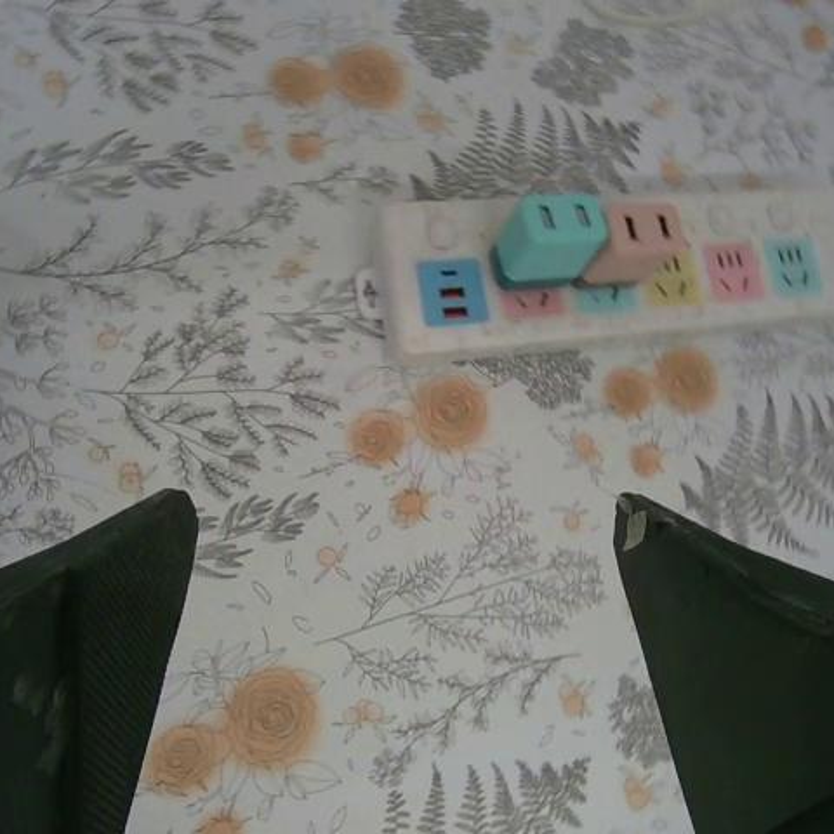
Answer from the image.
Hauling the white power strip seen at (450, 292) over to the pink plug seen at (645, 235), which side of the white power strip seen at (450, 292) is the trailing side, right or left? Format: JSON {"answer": "left"}
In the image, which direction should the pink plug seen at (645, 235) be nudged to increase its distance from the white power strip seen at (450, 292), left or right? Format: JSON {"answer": "right"}
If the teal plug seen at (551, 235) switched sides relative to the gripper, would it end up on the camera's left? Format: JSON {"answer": "yes"}
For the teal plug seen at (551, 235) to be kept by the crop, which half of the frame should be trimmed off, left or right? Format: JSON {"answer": "left"}
